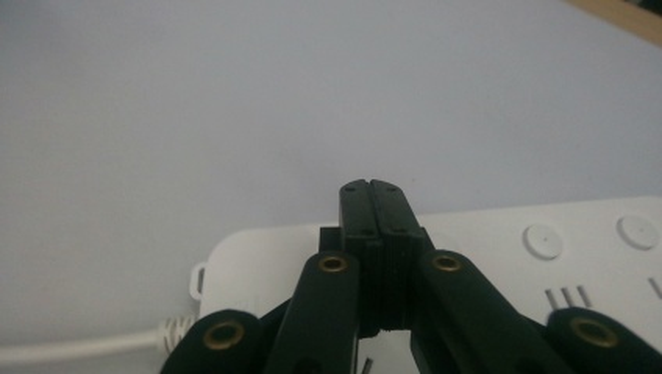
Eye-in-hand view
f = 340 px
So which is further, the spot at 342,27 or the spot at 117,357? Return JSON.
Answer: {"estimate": "spot at 342,27"}
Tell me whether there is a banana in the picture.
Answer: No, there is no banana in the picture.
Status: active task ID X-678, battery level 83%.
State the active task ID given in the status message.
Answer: The active task ID is X-678.
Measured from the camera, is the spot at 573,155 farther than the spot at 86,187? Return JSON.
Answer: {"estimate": true}
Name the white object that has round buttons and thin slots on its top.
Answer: a power strip
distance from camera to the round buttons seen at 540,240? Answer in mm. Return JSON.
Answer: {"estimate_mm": 140}
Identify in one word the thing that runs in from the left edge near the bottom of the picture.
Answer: Cable
